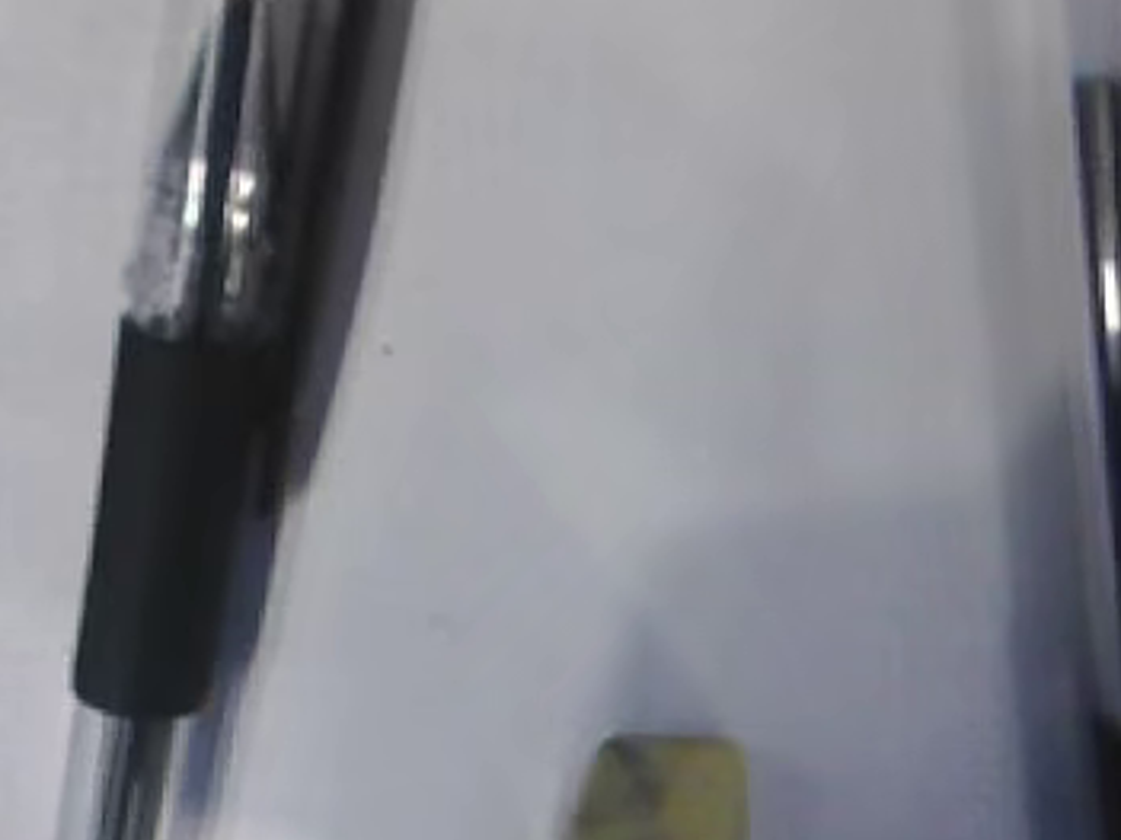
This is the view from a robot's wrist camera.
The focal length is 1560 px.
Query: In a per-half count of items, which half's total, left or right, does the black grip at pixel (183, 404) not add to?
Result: right
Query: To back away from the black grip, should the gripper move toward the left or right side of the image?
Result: right
